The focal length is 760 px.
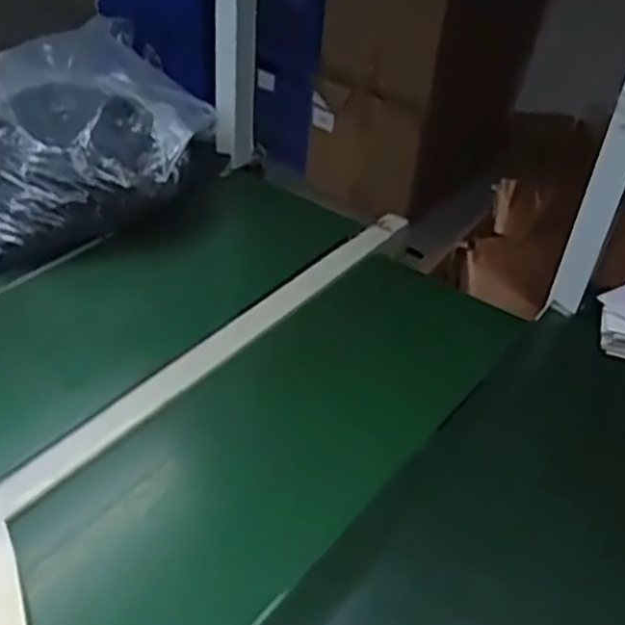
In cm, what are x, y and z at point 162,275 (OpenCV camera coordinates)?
(-21.0, -5.1, 106.3)

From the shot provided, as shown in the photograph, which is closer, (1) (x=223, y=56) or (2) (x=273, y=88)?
(1) (x=223, y=56)

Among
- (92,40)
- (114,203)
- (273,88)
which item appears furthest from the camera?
(273,88)

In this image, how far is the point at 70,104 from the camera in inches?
38.60

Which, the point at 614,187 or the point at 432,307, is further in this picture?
the point at 614,187

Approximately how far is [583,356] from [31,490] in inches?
26.41

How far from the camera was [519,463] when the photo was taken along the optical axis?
42.21 inches

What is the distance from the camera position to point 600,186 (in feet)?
3.722

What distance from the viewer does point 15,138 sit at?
0.926 m

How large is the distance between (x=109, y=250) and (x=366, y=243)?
35.7 cm

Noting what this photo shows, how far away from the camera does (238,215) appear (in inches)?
43.55

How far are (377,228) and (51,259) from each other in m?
0.444

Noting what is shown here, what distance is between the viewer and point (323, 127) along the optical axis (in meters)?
2.106

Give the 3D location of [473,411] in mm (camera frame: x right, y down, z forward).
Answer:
(222, 137, 1044)

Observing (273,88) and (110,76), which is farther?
(273,88)

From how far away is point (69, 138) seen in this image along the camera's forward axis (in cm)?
95.1

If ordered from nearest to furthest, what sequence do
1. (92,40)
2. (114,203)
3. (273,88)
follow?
1. (114,203)
2. (92,40)
3. (273,88)

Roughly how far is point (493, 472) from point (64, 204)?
0.691 m

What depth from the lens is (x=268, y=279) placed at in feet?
3.713

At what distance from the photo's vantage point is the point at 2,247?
3.027ft

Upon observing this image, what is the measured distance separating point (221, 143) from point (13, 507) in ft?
2.053

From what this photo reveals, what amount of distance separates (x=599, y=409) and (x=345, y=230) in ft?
1.380

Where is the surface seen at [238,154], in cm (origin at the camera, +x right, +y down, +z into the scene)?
(-11.2, -23.8, 115.6)
